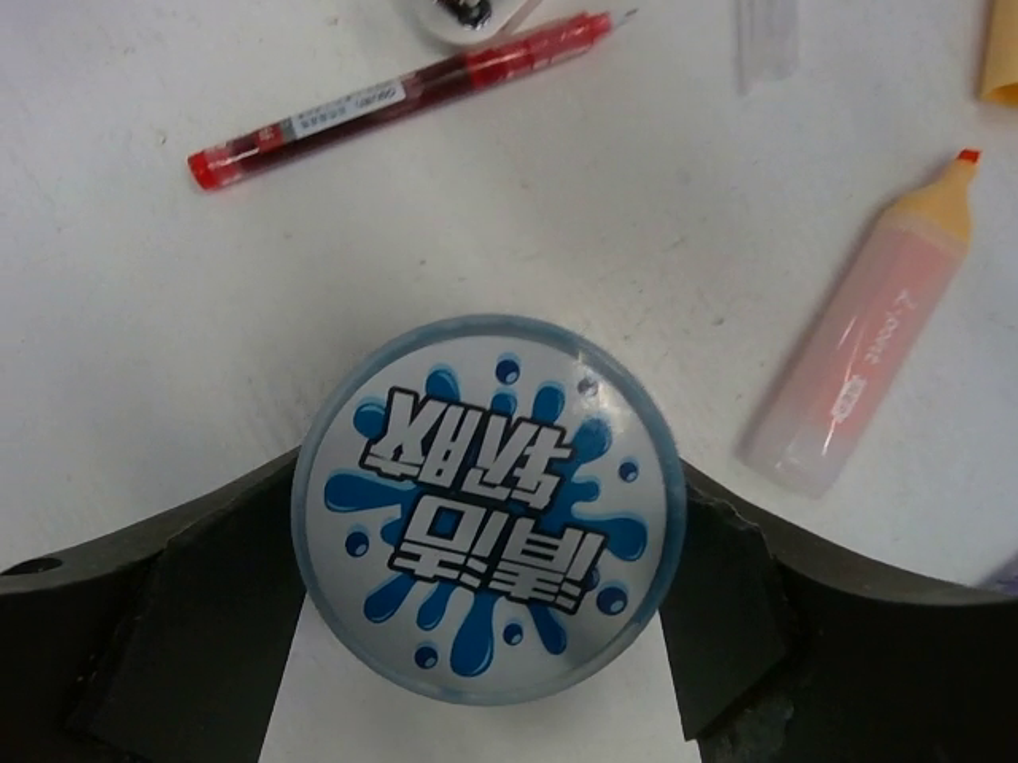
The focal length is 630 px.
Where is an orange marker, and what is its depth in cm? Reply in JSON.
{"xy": [839, 380], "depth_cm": 16.0}
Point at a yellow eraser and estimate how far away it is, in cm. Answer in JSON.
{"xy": [994, 86], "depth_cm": 16.7}
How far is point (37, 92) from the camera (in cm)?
16.4
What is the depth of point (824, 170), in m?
0.172
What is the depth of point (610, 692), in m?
0.172
